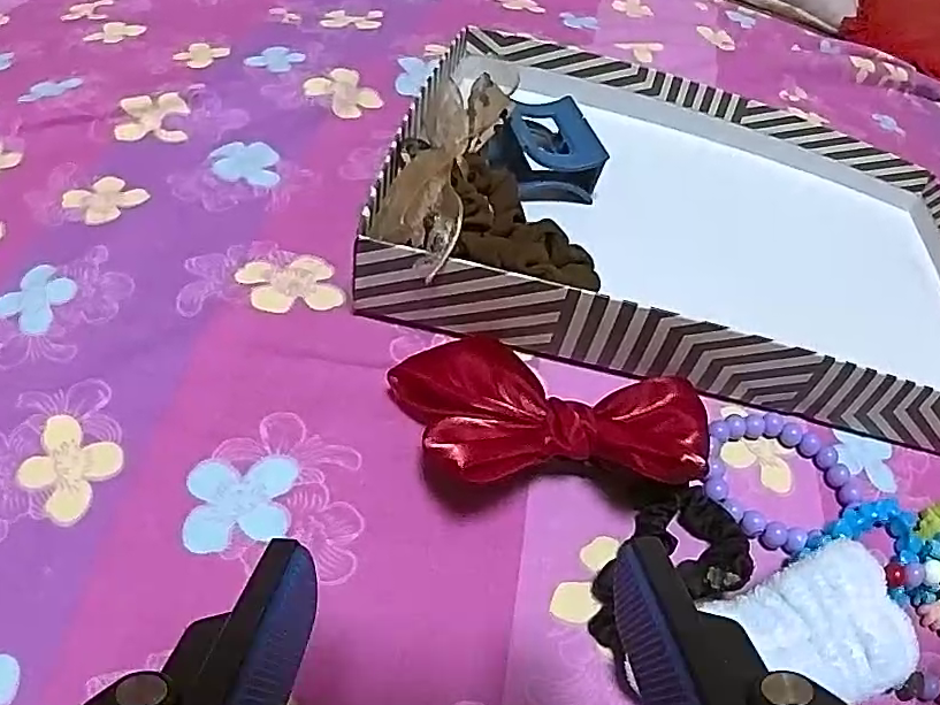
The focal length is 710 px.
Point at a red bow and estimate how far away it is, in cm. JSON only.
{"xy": [482, 406], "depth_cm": 22.9}
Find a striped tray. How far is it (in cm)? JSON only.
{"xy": [464, 298], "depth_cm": 25.5}
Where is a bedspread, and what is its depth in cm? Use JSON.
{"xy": [9, 370], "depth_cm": 22.9}
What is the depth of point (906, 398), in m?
0.248
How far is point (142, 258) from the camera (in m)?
0.278
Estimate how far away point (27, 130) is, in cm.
32.8
